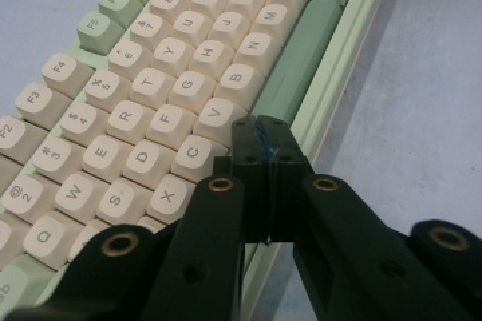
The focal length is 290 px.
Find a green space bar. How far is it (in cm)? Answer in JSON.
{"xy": [285, 90], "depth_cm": 12.1}
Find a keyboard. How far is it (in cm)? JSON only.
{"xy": [94, 163], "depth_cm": 11.8}
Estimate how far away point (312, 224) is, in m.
0.07
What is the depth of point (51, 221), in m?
0.11
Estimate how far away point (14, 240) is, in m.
0.11
